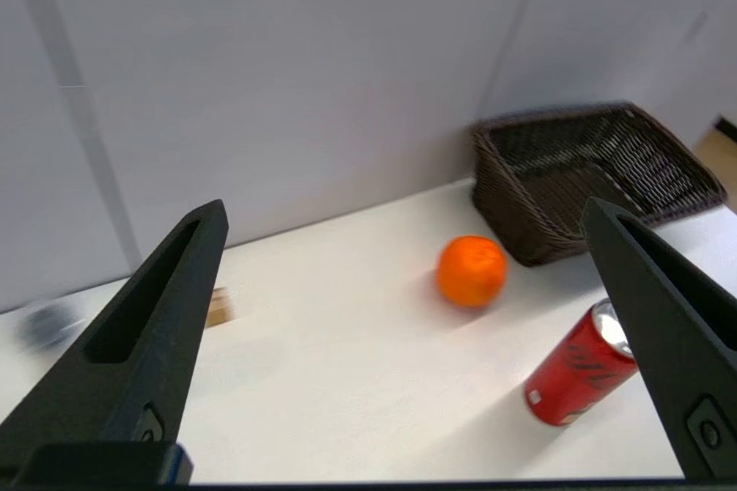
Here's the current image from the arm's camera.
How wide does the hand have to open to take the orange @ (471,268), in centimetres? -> Around 7.3 centimetres across.
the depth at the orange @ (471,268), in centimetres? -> Depth: 48.6 centimetres.
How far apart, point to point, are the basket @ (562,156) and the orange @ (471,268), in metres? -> Just about 0.309 metres.
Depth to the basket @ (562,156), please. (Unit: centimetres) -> Looks like 69.2 centimetres.
